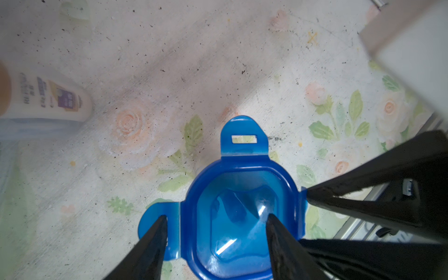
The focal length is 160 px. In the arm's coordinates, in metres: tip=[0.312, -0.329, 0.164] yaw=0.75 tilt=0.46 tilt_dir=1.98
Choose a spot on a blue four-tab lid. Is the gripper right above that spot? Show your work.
Blue four-tab lid: pixel (242, 212)
Spot straight below the gripper: (218, 220)
Gap right in the image ≈ 0.017 m
Gap up in the image ≈ 0.002 m
Image right, in the arm's axes = (cos(yaw), sin(yaw)) = (cos(0.75), sin(0.75)) = (0.732, 0.682)
Image up, in the arm's axes = (-sin(yaw), cos(yaw)) = (-0.682, 0.732)
Move = gap right × image right + gap up × image up = 0.017 × (0.732, 0.682) + 0.002 × (-0.682, 0.732) = (0.011, 0.013) m
Goal = tip + move = (0.312, -0.329) + (0.011, 0.013) = (0.323, -0.316) m
Distance to move = √(0.011² + 0.013²) = 0.017 m
Lined up (within 0.02 m)? 0.017 < 0.02, so yes
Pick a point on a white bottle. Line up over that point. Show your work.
White bottle: pixel (45, 96)
Spot straight below the gripper: (218, 220)
Gap right in the image ≈ -0.148 m
Gap up in the image ≈ 0.082 m
Image right, in the arm's axes = (cos(yaw), sin(yaw)) = (cos(0.75), sin(0.75)) = (0.732, 0.682)
Image up, in the arm's axes = (-sin(yaw), cos(yaw)) = (-0.682, 0.732)
Move = gap right × image right + gap up × image up = -0.148 × (0.732, 0.682) + 0.082 × (-0.682, 0.732) = (-0.164, -0.041) m
Goal = tip + move = (0.312, -0.329) + (-0.164, -0.041) = (0.148, -0.370) m
Distance to move = √((-0.164)² + (-0.041)²) = 0.169 m
Lined up before moving (within 0.02 m)? 0.169 ≥ 0.02, so no
